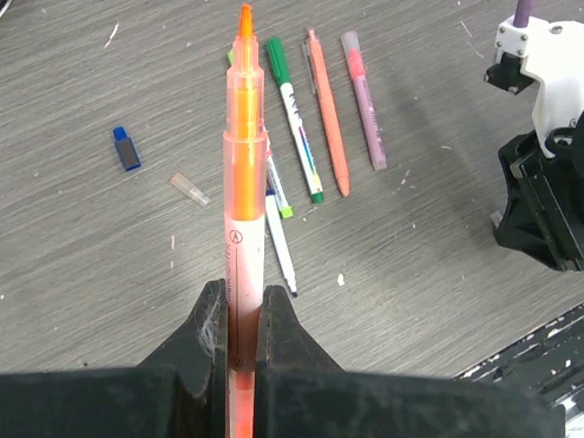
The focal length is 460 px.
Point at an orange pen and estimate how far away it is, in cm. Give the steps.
Location: (314, 52)
Edges: (309, 30), (347, 195)
Apparent size = sqrt((347 - 309)**2 + (195 - 30)**2) = 169 px
True size ~ 14.3 cm
Depth = focal length * true size / apparent size = 460 * 14.3 / 169 = 38.9 cm
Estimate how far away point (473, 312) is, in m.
0.39
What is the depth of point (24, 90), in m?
0.35
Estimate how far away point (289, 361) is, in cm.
8.4
